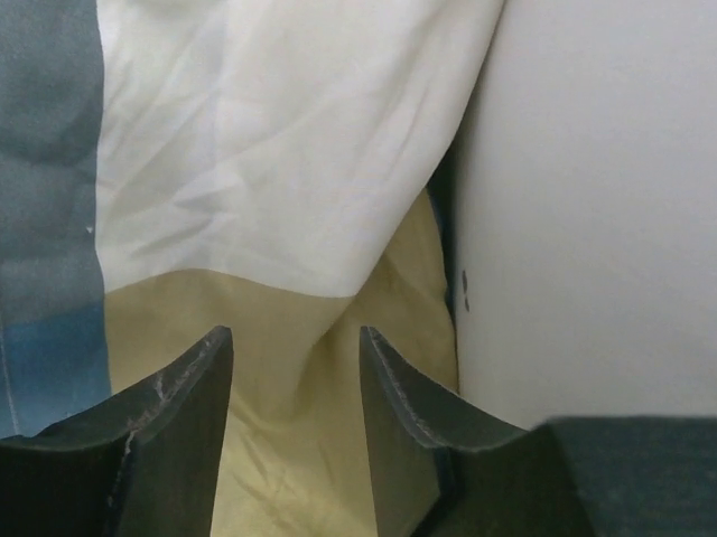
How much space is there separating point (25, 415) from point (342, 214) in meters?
0.137

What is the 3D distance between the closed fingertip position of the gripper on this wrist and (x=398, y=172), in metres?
0.087

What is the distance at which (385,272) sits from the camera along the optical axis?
232 millimetres

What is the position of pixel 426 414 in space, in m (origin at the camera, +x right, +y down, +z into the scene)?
(0.011, 0.024, 0.081)

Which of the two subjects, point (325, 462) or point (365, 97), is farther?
point (325, 462)

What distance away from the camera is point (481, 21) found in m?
0.267

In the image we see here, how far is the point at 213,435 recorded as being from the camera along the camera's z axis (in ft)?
0.383

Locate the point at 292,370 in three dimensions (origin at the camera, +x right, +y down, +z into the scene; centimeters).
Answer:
(-2.9, 4.5, 21.3)

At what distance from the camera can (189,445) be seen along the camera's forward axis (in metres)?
0.096

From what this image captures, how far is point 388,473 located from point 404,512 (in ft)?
0.054

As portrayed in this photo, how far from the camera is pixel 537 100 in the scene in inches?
9.30

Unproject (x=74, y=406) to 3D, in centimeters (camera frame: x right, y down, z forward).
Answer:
(-10.5, 5.1, 16.9)

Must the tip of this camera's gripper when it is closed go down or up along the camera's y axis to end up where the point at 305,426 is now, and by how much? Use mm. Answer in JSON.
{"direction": "down", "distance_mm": 53}

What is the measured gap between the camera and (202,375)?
105 mm

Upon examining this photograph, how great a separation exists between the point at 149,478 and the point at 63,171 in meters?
0.119

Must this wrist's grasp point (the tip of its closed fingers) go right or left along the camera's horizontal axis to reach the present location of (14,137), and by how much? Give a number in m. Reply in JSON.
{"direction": "left", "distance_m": 0.082}

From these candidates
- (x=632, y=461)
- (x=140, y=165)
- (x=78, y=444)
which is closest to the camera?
(x=632, y=461)

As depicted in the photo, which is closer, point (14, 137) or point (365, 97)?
point (14, 137)

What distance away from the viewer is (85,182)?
0.157 m

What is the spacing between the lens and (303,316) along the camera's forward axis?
20.9 cm

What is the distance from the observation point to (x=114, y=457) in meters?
0.059

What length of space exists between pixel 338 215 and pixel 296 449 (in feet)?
0.359

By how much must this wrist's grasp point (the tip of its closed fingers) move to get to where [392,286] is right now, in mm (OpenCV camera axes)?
(35, -12, 87)

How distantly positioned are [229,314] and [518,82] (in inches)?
7.18

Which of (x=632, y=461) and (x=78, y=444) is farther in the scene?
(x=78, y=444)

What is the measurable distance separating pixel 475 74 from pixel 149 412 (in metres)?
0.257

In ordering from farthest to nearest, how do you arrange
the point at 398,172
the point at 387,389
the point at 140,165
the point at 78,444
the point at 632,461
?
1. the point at 398,172
2. the point at 140,165
3. the point at 387,389
4. the point at 78,444
5. the point at 632,461
